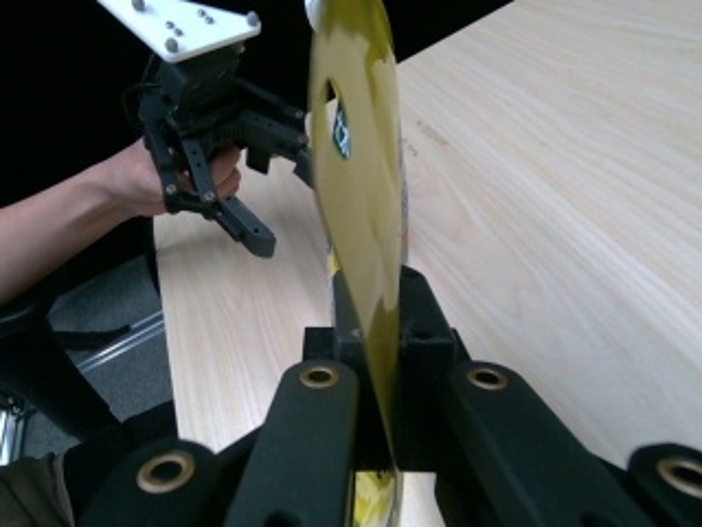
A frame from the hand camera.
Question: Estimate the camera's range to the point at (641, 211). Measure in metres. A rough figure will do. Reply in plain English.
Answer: Looks like 0.32 meters.

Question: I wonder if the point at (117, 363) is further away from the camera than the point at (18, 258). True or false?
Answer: True.

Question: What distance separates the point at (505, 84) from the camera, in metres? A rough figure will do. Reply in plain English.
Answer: Looks like 0.45 meters.

